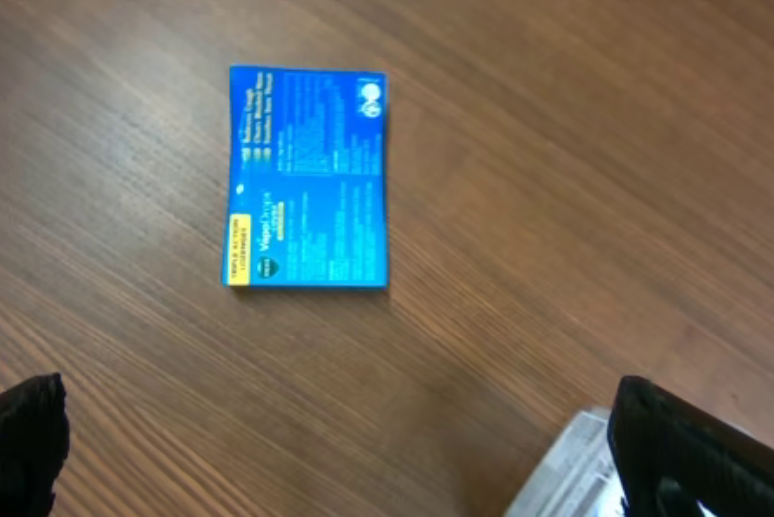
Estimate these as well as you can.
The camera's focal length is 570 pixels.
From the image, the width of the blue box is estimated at 7.7 centimetres.
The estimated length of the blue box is 11.1 centimetres.
